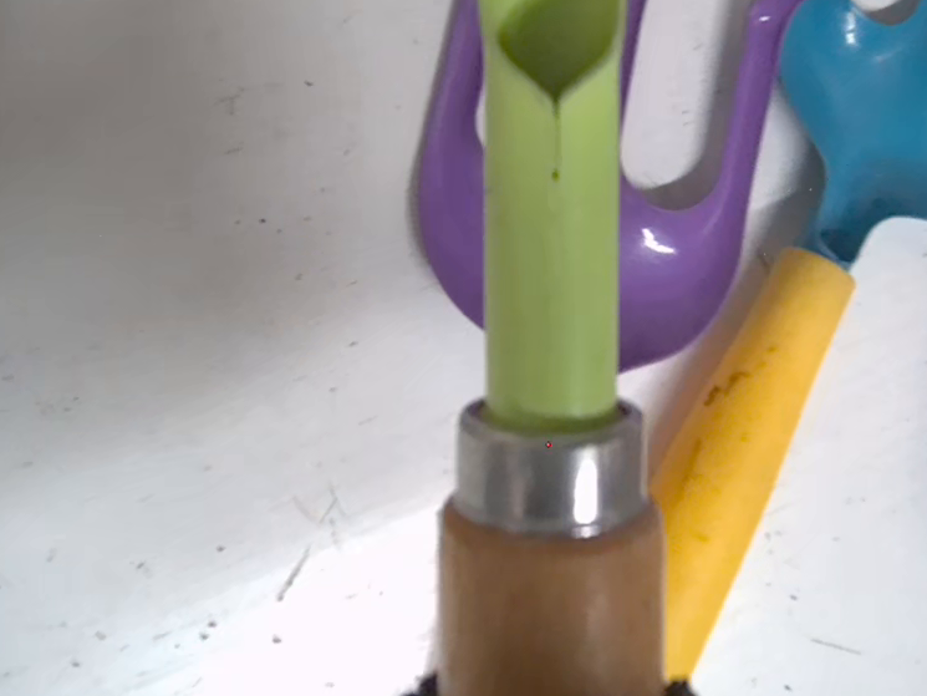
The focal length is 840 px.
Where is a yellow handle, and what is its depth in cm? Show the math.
Position in the image: (716, 474)
Edge pixels: (673, 436), (775, 479)
Size in pixels = √((775 - 673)² + (479 - 436)²) = 111 px
Actual size ≈ 2.2 cm
Distance = focal length · actual size / size in pixels = 840 · 2.2 / 111 = 16.6 cm
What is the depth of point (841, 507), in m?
0.203
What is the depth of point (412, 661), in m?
0.177
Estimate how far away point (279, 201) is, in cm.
16.6
